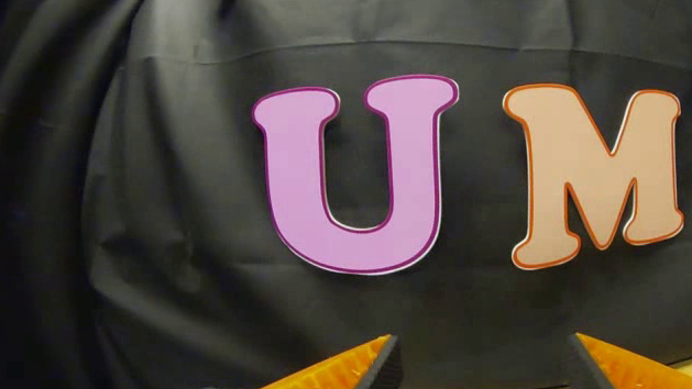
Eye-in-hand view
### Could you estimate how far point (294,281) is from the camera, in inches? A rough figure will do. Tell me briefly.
The depth of point (294,281) is 23 inches.

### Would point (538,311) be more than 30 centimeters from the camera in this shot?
yep

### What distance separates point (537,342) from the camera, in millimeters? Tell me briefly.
The depth of point (537,342) is 506 millimeters.

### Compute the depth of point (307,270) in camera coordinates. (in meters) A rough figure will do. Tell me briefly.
In camera coordinates, point (307,270) has a depth of 0.57 meters.

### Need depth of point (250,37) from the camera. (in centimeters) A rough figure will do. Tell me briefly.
The camera is separated from point (250,37) by 59 centimeters.

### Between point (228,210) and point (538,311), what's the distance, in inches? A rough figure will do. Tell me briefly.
The Euclidean distance from point (228,210) to point (538,311) measures 22 inches.

